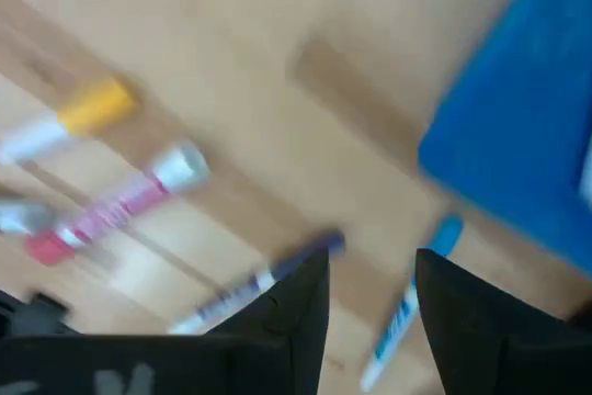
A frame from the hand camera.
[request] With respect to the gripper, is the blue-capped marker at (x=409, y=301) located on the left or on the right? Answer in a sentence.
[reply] In this image, the blue-capped marker at (x=409, y=301) sits on the gripper's right.
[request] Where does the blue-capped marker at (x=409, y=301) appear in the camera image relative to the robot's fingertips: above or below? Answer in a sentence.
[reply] In the camera image, the blue-capped marker at (x=409, y=301) is below the robot's fingertips.
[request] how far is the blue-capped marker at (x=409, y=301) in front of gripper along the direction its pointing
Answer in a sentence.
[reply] The along-axis distance from the fingertips to the blue-capped marker at (x=409, y=301) works out to 3.3 inches.
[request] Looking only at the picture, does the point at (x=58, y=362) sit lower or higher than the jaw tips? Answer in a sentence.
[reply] The point at (x=58, y=362) is lower in the picture.
